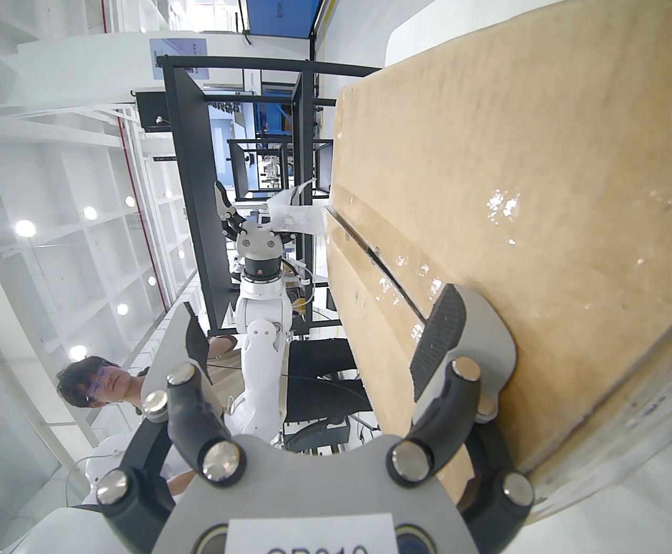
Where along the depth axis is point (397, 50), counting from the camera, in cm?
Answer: Approx. 45 centimeters
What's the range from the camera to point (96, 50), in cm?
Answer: Approx. 251 centimeters
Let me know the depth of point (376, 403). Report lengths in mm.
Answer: Approx. 202 millimeters
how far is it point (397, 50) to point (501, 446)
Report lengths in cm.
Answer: Approx. 61 centimeters
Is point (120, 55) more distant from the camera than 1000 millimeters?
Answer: Yes
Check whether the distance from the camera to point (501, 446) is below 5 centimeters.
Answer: No
